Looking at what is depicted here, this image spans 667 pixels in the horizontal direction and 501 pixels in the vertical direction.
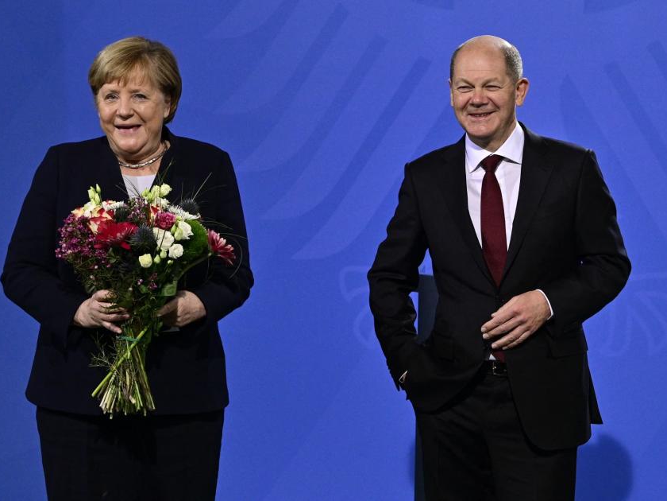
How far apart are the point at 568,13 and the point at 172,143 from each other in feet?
8.28

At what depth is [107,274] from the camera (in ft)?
15.7

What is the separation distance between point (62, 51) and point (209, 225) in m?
3.34

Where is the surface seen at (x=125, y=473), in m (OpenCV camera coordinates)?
(-0.54, 0.58, 5.27)

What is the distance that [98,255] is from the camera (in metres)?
4.74

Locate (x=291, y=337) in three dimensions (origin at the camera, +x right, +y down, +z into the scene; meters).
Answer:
(-0.17, 0.36, 8.34)

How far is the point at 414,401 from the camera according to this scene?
5.60 meters

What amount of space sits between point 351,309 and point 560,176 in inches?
114

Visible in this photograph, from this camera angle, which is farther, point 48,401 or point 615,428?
point 615,428

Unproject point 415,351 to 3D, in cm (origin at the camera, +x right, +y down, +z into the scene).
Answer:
(23, 28, 567)

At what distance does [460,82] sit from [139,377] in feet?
3.98

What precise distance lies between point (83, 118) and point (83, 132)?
57mm

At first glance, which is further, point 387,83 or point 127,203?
point 387,83

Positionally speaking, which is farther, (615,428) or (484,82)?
(615,428)

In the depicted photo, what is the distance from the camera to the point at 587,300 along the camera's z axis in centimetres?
533

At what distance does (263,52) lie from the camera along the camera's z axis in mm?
8235

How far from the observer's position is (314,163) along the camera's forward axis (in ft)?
26.9

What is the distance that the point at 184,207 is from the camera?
16.8ft

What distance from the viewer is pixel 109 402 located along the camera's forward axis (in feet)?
16.4

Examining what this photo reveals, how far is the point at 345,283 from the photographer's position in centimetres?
820

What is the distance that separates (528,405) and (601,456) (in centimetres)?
272
